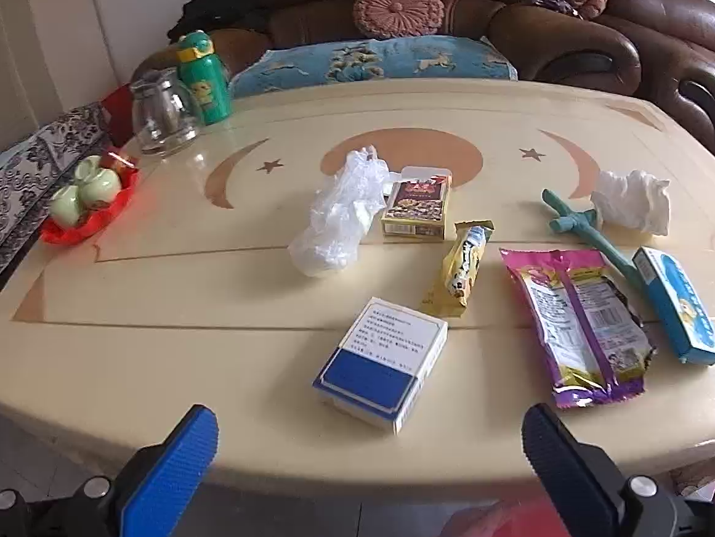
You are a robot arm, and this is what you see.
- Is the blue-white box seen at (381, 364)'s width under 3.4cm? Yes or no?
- no
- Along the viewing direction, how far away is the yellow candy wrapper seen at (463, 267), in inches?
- 11.3in
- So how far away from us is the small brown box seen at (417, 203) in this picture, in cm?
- 36.2cm
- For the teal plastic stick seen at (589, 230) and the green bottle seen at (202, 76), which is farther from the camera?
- the green bottle
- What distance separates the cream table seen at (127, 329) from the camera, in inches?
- 12.5in
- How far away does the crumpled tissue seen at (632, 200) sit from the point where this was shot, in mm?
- 321mm
